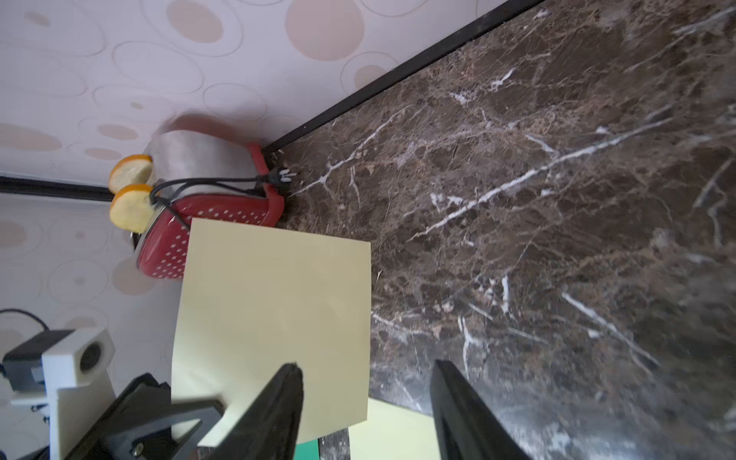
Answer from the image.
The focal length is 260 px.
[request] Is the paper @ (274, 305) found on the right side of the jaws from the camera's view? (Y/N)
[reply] N
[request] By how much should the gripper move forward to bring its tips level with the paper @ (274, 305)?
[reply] 0.117 metres
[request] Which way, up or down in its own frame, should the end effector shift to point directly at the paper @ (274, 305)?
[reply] down
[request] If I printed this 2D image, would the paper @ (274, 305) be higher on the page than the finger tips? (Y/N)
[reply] Y
